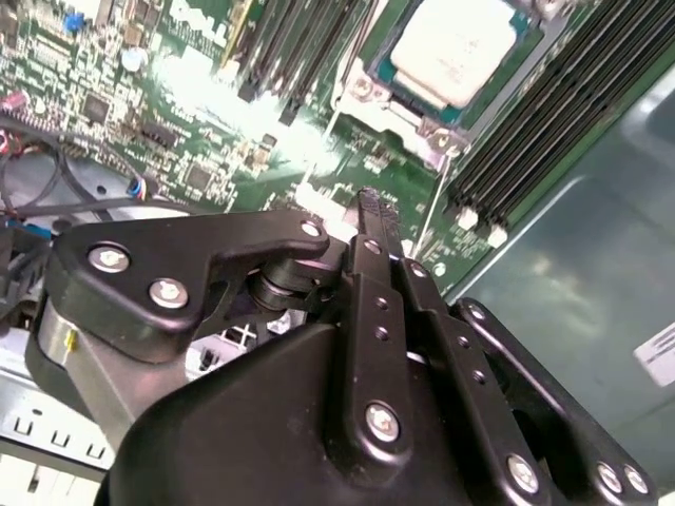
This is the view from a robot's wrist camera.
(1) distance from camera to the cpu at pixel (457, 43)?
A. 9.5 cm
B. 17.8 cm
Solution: B. 17.8 cm
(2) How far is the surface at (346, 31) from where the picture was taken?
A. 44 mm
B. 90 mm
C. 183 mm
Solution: C. 183 mm
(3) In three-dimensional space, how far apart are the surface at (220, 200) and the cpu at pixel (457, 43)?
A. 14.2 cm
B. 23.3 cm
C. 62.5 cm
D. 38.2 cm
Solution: A. 14.2 cm
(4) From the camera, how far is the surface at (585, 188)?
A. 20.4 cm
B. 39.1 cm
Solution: A. 20.4 cm
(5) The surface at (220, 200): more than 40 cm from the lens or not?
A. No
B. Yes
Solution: A. No
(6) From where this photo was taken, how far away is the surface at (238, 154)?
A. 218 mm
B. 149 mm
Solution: A. 218 mm
